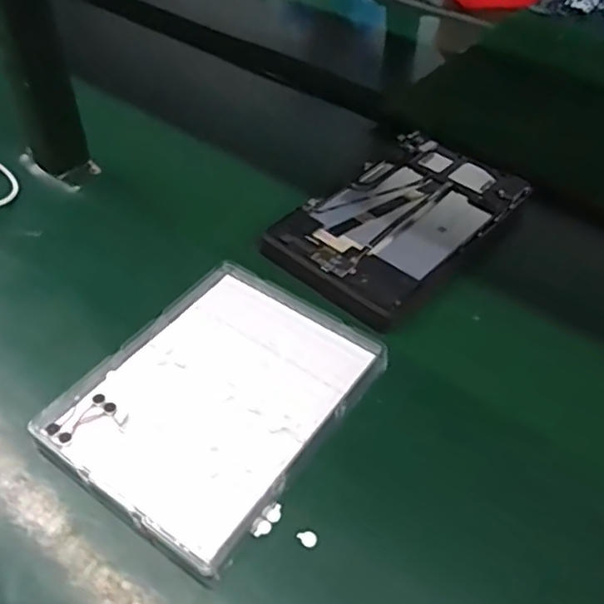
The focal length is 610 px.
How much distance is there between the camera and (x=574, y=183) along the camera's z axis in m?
0.701

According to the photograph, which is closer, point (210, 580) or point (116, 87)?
point (210, 580)

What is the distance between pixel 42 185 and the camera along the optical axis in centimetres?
63.9

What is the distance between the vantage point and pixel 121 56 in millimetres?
1072

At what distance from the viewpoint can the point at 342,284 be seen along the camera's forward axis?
0.533 meters

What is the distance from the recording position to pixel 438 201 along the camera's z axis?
61.6 centimetres

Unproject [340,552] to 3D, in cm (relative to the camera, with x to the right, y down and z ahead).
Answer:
(2.4, 15.7, 38.5)

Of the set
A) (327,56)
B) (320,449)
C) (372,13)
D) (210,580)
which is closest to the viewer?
(210,580)

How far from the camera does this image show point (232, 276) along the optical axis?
0.533 metres

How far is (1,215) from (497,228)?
488mm

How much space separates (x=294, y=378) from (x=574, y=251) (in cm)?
38.8

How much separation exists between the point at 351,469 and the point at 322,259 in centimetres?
19.9

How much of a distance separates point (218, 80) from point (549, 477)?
0.882 metres

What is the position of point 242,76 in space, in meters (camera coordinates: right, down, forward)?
(-0.104, -0.394, 1.074)

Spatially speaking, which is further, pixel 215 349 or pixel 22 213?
pixel 22 213

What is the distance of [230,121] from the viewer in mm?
1115

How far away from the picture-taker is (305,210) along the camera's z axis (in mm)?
598

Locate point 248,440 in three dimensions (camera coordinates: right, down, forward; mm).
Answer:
(-37, 96, 427)

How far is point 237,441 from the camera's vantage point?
42.7cm

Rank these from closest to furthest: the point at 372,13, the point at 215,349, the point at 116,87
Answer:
1. the point at 215,349
2. the point at 116,87
3. the point at 372,13

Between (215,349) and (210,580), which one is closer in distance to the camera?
(210,580)

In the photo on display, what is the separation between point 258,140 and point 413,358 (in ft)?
2.365

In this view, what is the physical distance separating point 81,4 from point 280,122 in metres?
0.379
